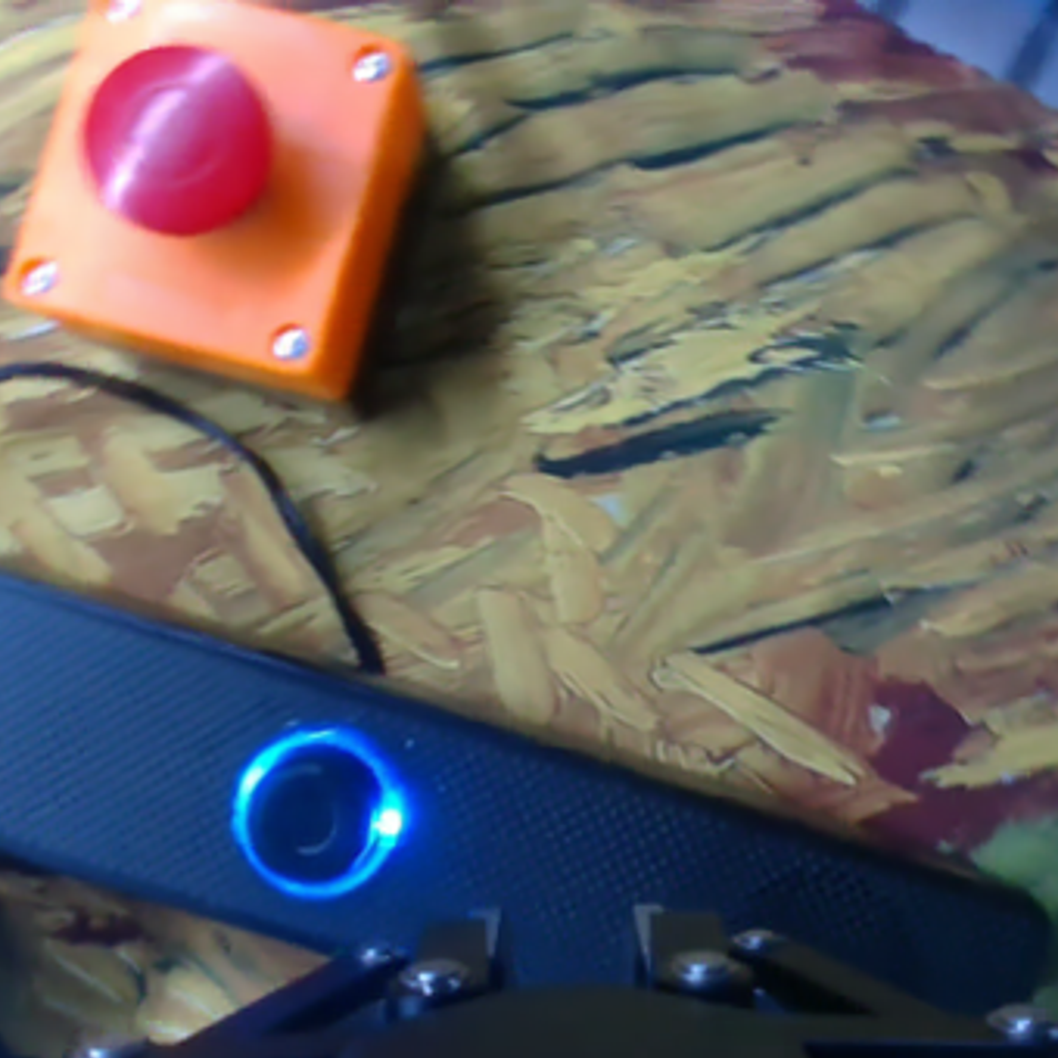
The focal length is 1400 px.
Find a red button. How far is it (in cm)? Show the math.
Position in the image: (182, 129)
Opposite edges: (85, 141), (272, 141)
Span in pixels = 272 - 85 = 187 px
Actual span ~ 3.8 cm
Depth = focal length * actual span / span in pixels = 1400 * 3.8 / 187 = 28.4 cm
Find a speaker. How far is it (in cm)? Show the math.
Position in the image: (182, 767)
Opposite edges: (302, 941), (380, 691)
Span in pixels = sqrt((380 - 302)**2 + (941 - 691)**2) = 262 px
Actual span ~ 5.7 cm
Depth = focal length * actual span / span in pixels = 1400 * 5.7 / 262 = 30.5 cm
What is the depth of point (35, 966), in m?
0.363
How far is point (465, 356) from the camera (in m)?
0.373
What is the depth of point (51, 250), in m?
0.315
